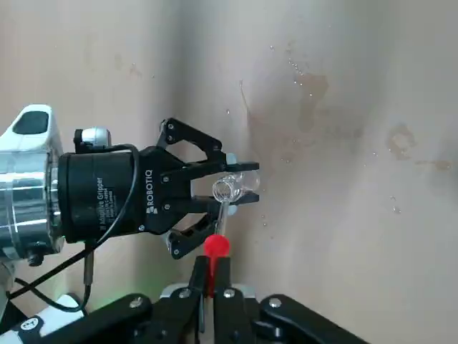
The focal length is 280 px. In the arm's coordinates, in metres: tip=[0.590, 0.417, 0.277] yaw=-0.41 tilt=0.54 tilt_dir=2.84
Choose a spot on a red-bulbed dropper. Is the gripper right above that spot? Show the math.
Red-bulbed dropper: at (217, 244)
Going straight down, the gripper lands at: (325, 182)
Offset right in the image ≈ -0.007 m
Offset up in the image ≈ 0.009 m (as if seen from straight overhead; perspective puts the point's pixel below the landing spot)
Image right, in the arm's axes = (cos(yaw), sin(yaw)) = (cos(-0.41), sin(-0.41)) = (0.917, -0.399)
Image up, in the arm's axes = (-sin(yaw), cos(yaw)) = (0.399, 0.917)
Move = offset right × image right + offset up × image up = -0.007 × (0.917, -0.399) + 0.009 × (0.399, 0.917) = (-0.003, 0.011) m
Target = tip + move = (0.590, 0.417) + (-0.003, 0.011) = (0.587, 0.428) m
Length of the move = √((-0.003)² + 0.011²) = 0.011 m
Lined up (within 0.02 m)? 0.011 < 0.02, so yes
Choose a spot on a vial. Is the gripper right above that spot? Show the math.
Vial: at (225, 190)
Going straight down, the gripper lands at: (325, 182)
Offset right in the image ≈ -0.053 m
Offset up in the image ≈ 0.019 m (as if seen from straight overhead; perspective puts the point's pixel below the landing spot)
Image right, in the arm's axes = (cos(yaw), sin(yaw)) = (cos(-0.41), sin(-0.41)) = (0.917, -0.399)
Image up, in the arm's axes = (-sin(yaw), cos(yaw)) = (0.399, 0.917)
Move = offset right × image right + offset up × image up = -0.053 × (0.917, -0.399) + 0.019 × (0.399, 0.917) = (-0.041, 0.039) m
Target = tip + move = (0.590, 0.417) + (-0.041, 0.039) = (0.549, 0.456) m
Length of the move = √((-0.041)² + 0.039²) = 0.057 m
Lined up (within 0.02 m)? 0.057 ≥ 0.02, so no
